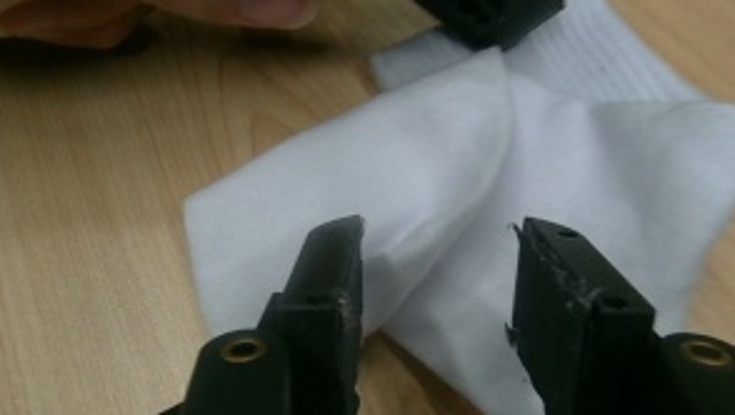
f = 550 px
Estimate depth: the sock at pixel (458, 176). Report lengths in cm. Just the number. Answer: 12.4
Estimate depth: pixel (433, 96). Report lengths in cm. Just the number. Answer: 13.6
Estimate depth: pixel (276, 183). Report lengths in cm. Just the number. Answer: 13.2
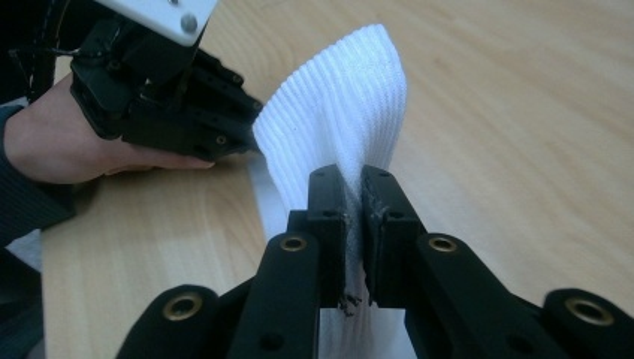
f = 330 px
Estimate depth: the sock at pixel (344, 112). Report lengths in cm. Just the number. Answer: 10.8
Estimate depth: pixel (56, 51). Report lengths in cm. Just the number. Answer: 17.0
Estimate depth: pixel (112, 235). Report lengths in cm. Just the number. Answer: 23.7
